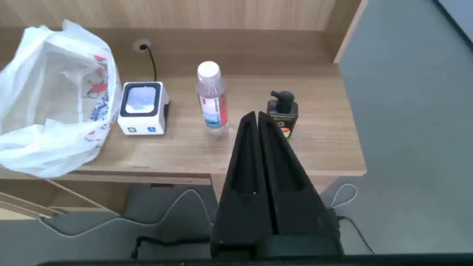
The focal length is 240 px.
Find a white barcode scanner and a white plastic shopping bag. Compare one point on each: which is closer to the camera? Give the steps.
White barcode scanner: at (142, 108), depth ≈ 54.9 cm
White plastic shopping bag: at (51, 100), depth ≈ 61.7 cm
Depths: 54.9 < 61.7
Closer to the camera: white barcode scanner
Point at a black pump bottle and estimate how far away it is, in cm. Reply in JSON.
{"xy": [283, 117], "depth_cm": 51.7}
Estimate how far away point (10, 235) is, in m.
1.05
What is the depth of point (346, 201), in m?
1.28
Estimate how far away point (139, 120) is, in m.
0.54
